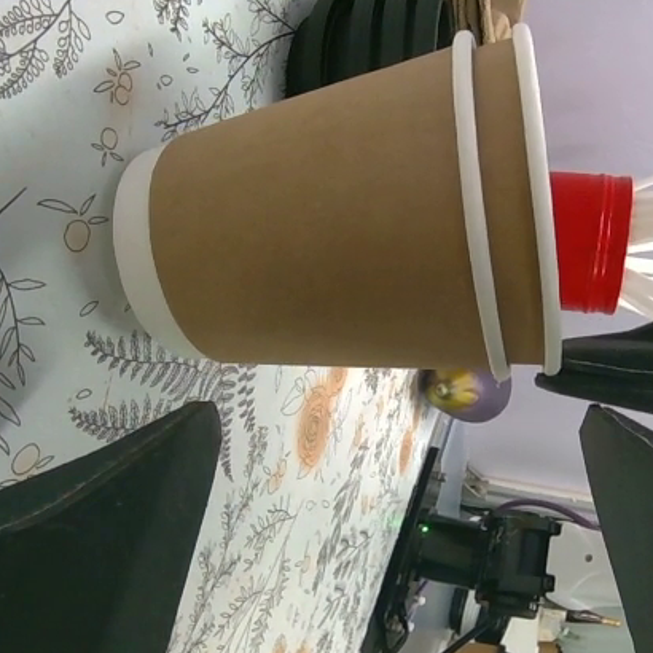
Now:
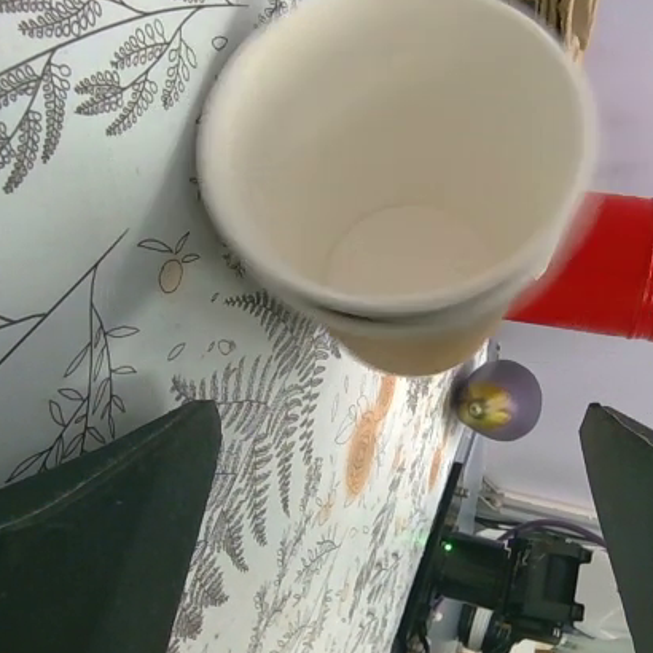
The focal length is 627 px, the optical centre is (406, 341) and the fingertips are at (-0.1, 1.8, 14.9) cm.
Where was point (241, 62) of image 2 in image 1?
[140, 37]
